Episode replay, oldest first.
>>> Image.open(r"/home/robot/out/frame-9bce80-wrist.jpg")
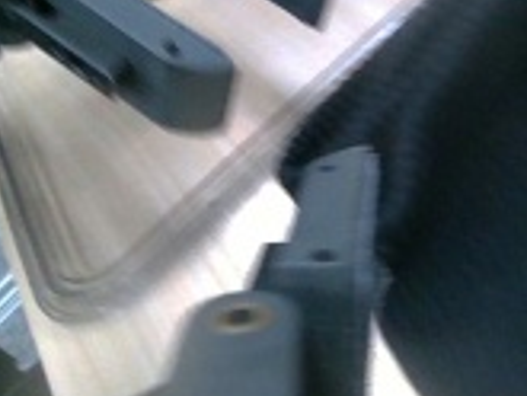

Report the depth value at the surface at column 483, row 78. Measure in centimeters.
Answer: Its depth is about 16.9 cm.
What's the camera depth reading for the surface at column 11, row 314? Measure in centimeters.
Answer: Somewhere near 135.3 cm.
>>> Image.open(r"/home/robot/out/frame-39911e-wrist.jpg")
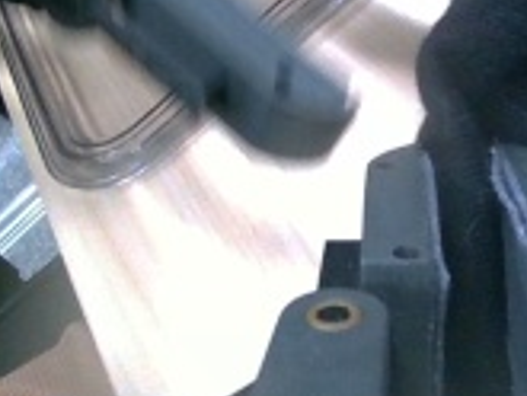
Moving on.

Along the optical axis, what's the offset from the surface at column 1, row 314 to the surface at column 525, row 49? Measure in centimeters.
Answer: Estimated -37.7 cm.
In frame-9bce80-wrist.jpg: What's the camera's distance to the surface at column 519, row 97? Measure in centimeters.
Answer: Somewhere near 16.8 cm.
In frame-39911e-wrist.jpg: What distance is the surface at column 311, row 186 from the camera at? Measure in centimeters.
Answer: It's about 16.9 cm away.
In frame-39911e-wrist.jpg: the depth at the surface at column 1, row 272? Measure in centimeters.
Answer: Looks like 50.7 cm.
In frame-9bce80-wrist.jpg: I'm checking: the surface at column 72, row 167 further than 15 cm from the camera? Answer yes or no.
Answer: yes
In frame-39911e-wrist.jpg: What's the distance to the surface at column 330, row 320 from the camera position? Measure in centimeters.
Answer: The camera is 6.7 cm from the surface at column 330, row 320.
